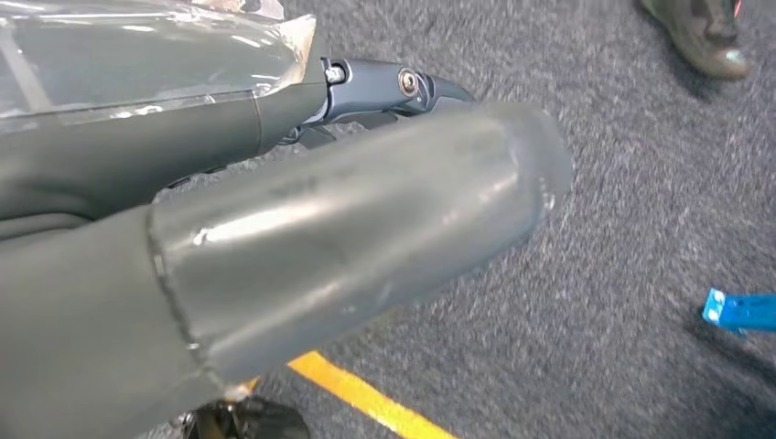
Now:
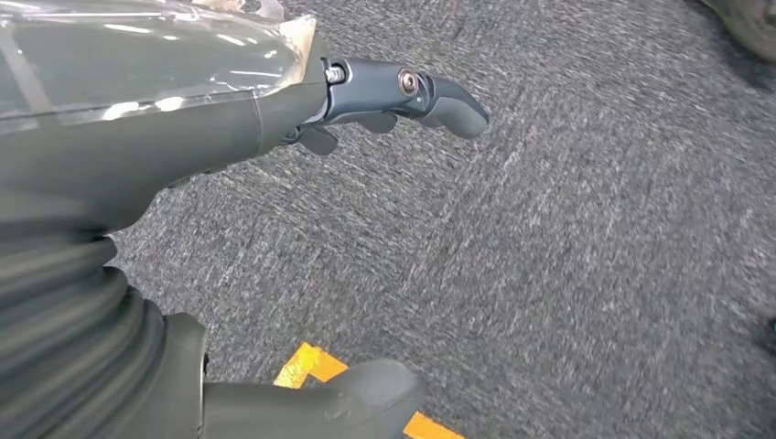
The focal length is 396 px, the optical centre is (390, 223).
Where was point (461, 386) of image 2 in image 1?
[422, 368]
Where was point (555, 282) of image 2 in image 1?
[513, 270]
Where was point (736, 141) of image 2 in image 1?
[678, 145]
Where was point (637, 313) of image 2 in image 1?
[586, 300]
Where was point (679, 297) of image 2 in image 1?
[623, 287]
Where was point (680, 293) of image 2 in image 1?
[624, 282]
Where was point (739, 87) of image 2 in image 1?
[683, 96]
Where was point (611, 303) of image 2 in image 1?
[563, 291]
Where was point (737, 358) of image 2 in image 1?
[669, 341]
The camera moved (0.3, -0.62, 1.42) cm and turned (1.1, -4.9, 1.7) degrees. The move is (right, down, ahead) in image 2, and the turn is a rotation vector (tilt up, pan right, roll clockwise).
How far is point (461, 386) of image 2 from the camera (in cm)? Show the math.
Same point in image 1: (422, 368)
Lens distortion: small
With the camera's turn undone = (422, 368) rotated by (-1.1, 4.9, -1.7) degrees = (461, 377)
Parallax in y = 377 - 386 = -9 px, too small to triangulate
Depth ≈ 52.1 cm
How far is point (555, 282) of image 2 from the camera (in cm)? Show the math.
Same point in image 1: (513, 270)
Lens distortion: small
With the camera's turn undone = (513, 270) rotated by (-1.1, 4.9, -1.7) degrees = (553, 275)
Parallax in y = 275 - 282 = -7 px, too small to triangulate
Depth ≈ 53.2 cm
